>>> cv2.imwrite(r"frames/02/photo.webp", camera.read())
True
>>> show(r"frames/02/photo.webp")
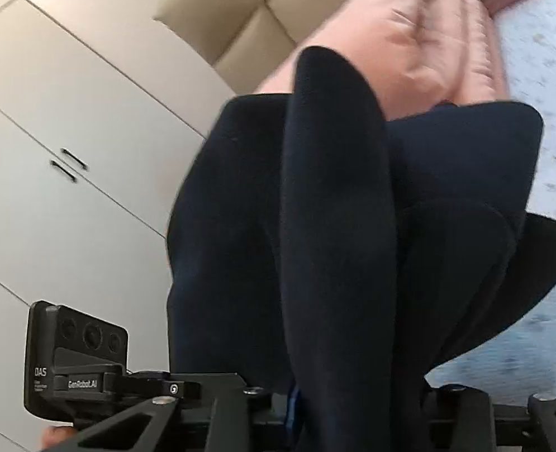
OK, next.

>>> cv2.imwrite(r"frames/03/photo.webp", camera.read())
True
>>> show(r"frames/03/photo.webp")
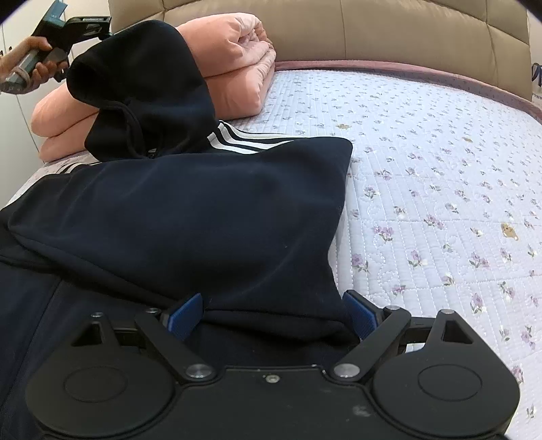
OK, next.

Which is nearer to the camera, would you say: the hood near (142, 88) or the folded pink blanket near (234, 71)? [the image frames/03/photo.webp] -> the hood
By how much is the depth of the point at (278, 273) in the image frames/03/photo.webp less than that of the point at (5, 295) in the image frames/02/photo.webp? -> 1.03m
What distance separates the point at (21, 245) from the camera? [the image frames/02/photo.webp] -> 1.25m
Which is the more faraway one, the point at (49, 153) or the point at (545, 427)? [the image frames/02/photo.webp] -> the point at (49, 153)
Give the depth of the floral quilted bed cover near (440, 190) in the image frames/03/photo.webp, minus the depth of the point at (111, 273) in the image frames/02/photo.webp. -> -1.15m
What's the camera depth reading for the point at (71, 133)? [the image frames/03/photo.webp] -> 0.40m
